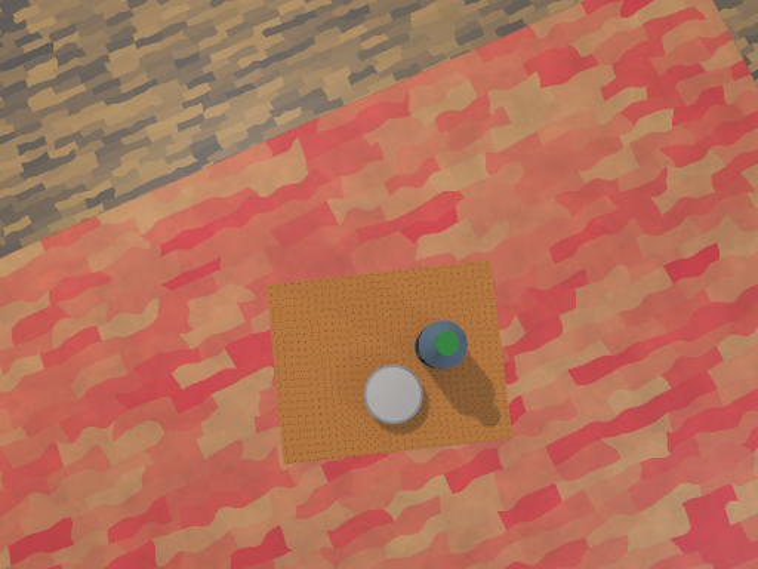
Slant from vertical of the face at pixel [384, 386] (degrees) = 90
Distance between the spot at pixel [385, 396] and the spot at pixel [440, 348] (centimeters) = 17.9
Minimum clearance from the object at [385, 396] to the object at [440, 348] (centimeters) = 1.9
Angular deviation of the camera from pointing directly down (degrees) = 6
